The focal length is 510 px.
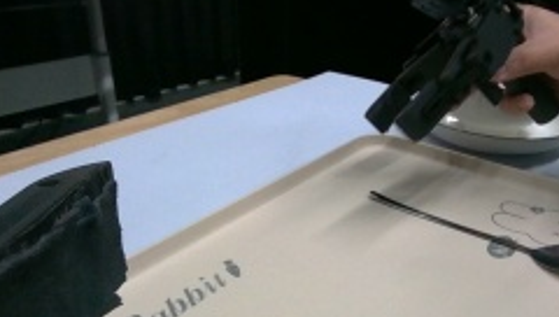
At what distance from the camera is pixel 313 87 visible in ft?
2.413

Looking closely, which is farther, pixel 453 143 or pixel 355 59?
pixel 355 59

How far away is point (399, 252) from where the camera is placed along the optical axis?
13.74 inches

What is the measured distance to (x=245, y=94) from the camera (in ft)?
2.482

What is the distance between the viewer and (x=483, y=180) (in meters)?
0.447

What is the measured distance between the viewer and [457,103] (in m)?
0.357

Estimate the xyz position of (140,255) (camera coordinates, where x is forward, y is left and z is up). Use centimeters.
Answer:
(33.5, 8.9, -6.3)

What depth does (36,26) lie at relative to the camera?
6.786ft

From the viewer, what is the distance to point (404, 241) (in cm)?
36.1

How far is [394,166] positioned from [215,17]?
7.888ft

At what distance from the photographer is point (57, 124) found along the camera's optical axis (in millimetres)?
2279

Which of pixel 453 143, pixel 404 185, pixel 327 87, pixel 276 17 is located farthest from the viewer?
pixel 276 17

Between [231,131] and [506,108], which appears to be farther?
[231,131]

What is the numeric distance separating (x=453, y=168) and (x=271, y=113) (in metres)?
0.244

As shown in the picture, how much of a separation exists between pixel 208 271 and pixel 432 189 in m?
0.210

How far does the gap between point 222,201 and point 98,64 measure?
5.336 feet

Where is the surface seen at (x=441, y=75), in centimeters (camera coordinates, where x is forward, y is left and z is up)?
(34.2, -11.2, 5.7)

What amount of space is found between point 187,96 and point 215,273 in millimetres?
2432

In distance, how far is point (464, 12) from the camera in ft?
1.235

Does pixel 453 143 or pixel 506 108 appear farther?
pixel 453 143

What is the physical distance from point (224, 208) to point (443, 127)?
248 mm

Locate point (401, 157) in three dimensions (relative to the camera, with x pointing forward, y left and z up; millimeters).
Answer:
(495, -122, 1)

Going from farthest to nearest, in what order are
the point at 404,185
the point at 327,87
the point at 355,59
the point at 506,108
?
the point at 355,59
the point at 327,87
the point at 404,185
the point at 506,108
